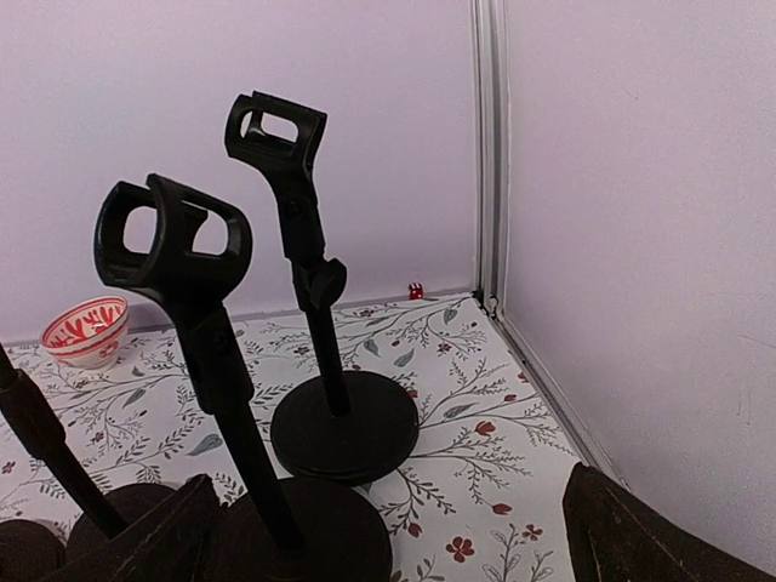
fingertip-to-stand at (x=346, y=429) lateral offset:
left: 3 cm
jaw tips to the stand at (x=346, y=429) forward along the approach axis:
15 cm
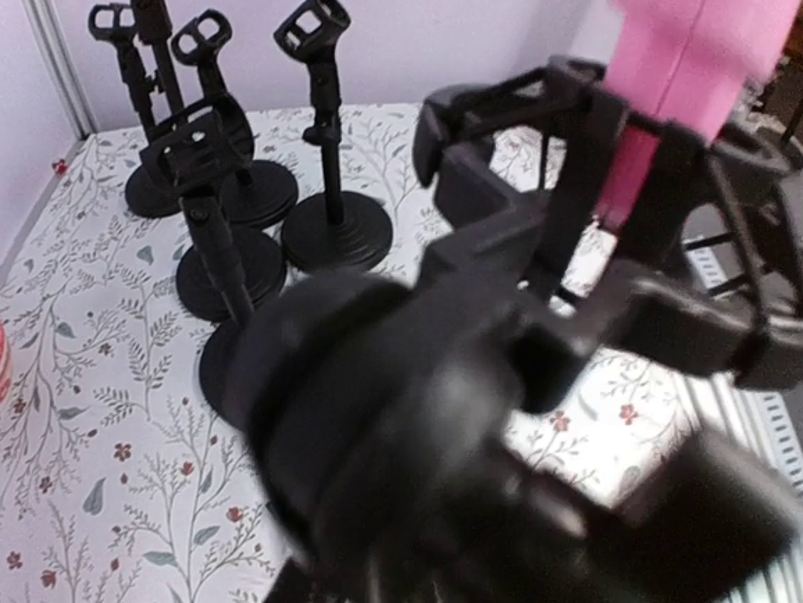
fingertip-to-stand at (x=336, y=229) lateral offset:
left: 4 cm
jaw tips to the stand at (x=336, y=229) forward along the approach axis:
37 cm
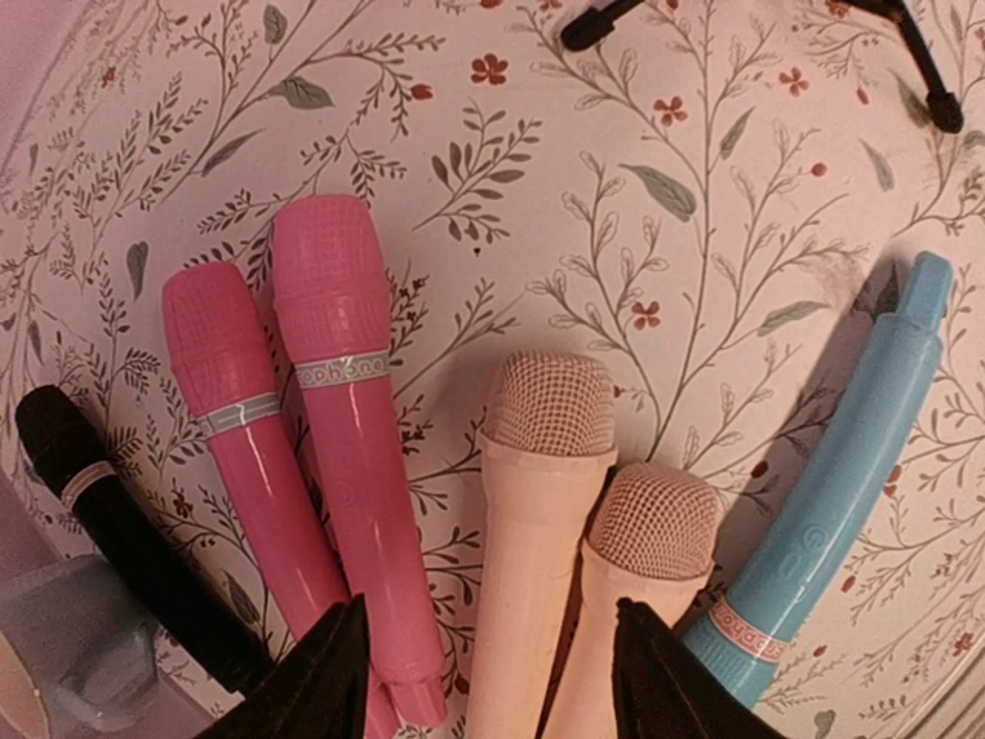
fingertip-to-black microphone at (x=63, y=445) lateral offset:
left: 23 cm
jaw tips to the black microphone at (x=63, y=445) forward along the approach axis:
11 cm
